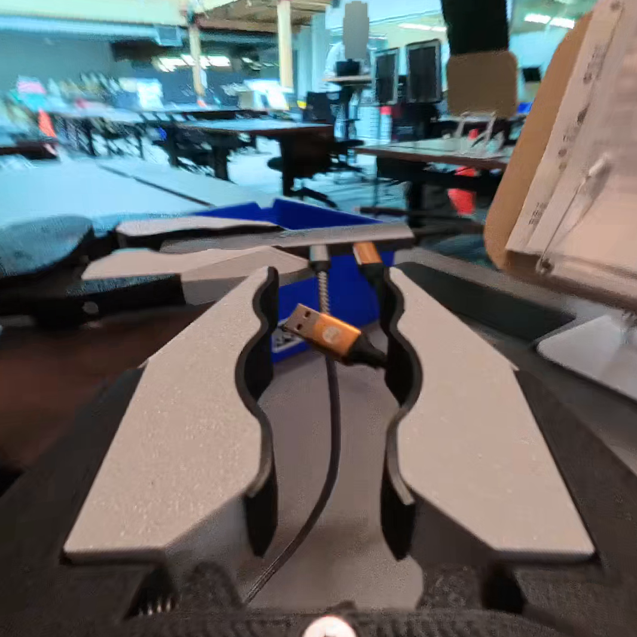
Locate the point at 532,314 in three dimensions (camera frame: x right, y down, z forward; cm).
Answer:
(24.1, -0.6, 53.3)

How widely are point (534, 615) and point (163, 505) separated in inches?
1.95

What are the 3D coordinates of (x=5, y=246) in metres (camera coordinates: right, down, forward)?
(-0.141, -0.033, 0.222)

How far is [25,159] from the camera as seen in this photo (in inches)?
107.37

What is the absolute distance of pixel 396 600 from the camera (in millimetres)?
234

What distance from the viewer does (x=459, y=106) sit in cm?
198.0

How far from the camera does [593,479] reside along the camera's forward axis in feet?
0.233

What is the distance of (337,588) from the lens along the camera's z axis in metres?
0.239

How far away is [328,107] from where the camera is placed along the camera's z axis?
422.5cm

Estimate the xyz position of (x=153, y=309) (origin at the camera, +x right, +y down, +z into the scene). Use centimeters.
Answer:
(-7.4, -0.4, 22.0)

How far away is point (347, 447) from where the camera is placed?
0.335m

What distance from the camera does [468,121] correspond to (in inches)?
78.16

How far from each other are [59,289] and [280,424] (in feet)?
0.663

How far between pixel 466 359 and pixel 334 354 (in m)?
0.084

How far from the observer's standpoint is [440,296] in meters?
0.586
